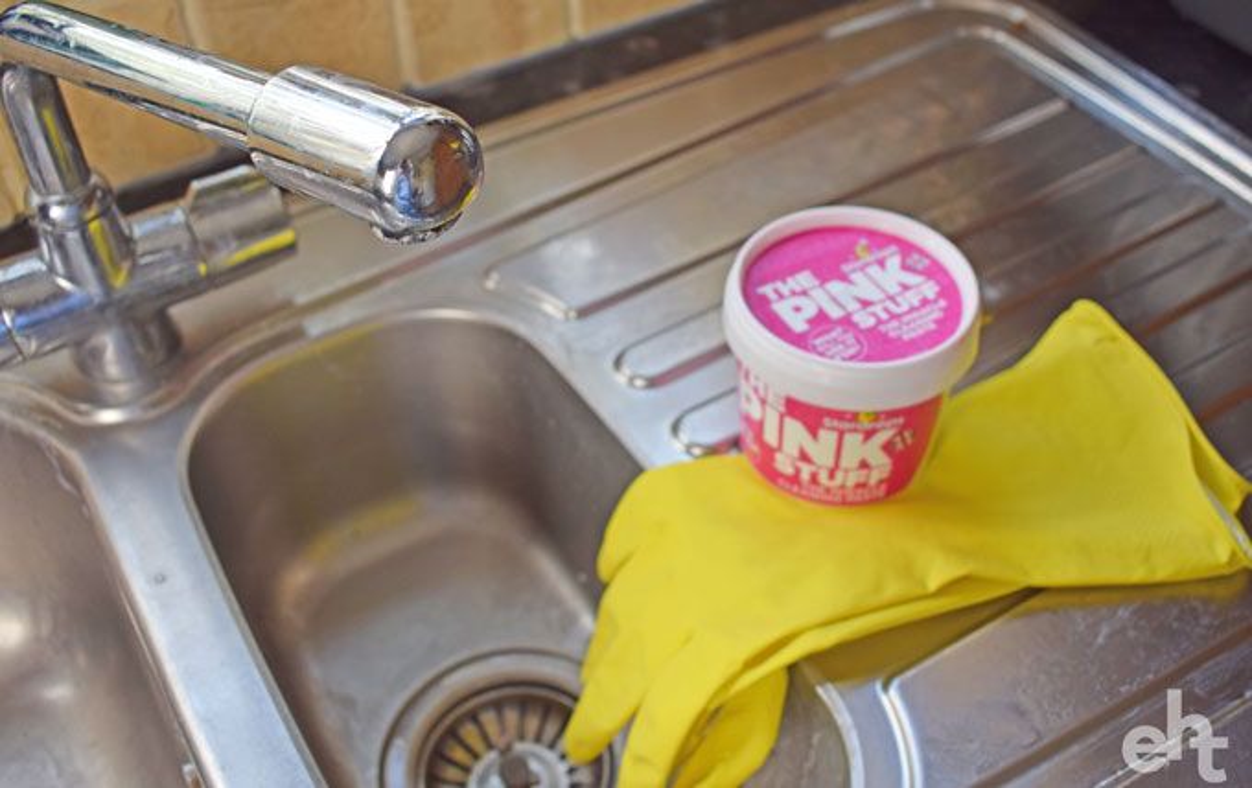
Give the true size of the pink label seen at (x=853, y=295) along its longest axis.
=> 8.3 centimeters.
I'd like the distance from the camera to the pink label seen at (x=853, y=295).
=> 81.5 centimeters.
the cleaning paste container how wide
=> 9.4 centimeters.
